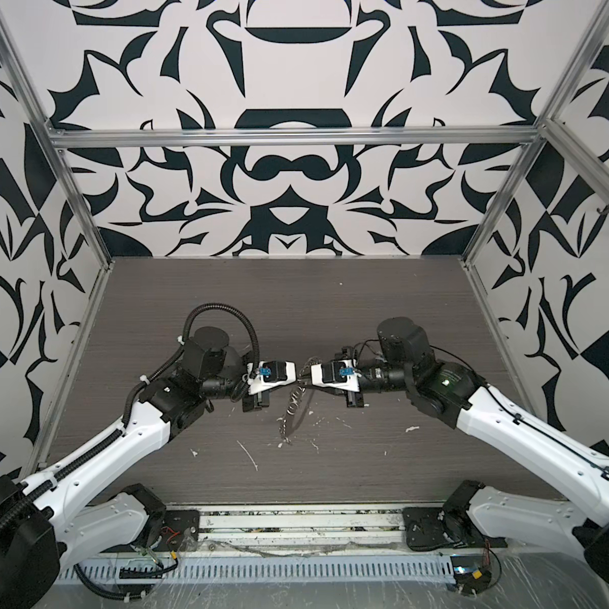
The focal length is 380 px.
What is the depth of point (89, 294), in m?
1.192
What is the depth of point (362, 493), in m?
0.806
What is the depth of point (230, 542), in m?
0.743
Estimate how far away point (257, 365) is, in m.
0.597
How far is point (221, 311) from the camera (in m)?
0.545
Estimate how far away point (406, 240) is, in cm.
123.7
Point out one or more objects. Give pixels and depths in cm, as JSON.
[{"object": "white slotted cable duct", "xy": [263, 569], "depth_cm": 71.7}]
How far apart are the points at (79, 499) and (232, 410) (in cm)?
48.1
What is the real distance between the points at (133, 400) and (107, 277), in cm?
77.4
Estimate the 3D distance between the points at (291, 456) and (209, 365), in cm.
37.5
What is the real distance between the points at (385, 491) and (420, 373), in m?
0.372
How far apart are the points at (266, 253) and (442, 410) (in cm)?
82.1
